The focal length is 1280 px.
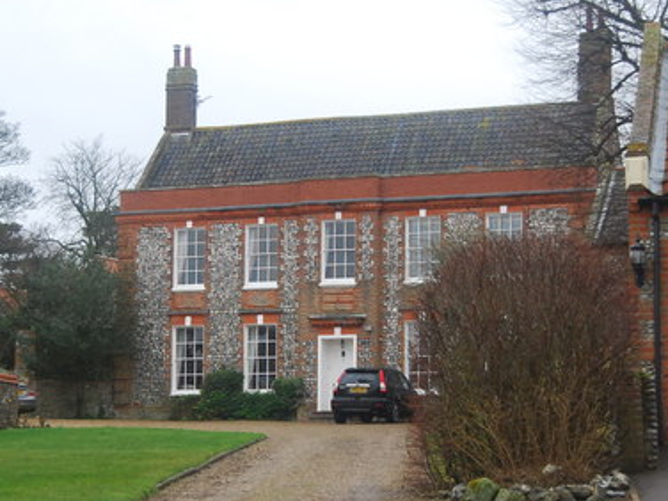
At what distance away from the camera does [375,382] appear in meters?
31.2

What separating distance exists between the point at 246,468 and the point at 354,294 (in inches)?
719

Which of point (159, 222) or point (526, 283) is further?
point (159, 222)

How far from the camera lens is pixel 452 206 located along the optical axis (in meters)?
36.4

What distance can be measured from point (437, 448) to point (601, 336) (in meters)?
2.29

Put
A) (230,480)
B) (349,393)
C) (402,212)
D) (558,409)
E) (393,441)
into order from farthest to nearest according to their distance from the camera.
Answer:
1. (402,212)
2. (349,393)
3. (393,441)
4. (230,480)
5. (558,409)

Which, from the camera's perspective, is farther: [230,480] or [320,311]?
[320,311]

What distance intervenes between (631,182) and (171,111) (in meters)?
26.6

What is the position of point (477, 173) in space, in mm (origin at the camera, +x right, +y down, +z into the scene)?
(3987, -2152, 36105)

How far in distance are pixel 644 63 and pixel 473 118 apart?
1908 cm

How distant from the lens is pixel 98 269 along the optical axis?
38.9 m

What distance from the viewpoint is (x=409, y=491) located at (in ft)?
50.7

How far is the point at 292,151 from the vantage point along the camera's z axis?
39565 millimetres

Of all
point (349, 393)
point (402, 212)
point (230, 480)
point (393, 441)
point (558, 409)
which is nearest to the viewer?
point (558, 409)

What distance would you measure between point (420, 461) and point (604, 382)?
2.51 meters

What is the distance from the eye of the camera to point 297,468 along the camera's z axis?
18634mm

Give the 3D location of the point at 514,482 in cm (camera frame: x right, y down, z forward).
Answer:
(197, 254, 1403)

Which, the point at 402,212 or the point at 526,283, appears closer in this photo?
the point at 526,283

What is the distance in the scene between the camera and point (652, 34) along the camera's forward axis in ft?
66.9

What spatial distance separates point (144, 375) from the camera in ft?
127

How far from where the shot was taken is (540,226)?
1381 inches

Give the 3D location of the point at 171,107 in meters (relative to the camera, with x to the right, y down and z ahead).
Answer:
(-5.25, -4.62, 41.44)

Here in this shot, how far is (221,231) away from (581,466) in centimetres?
2537
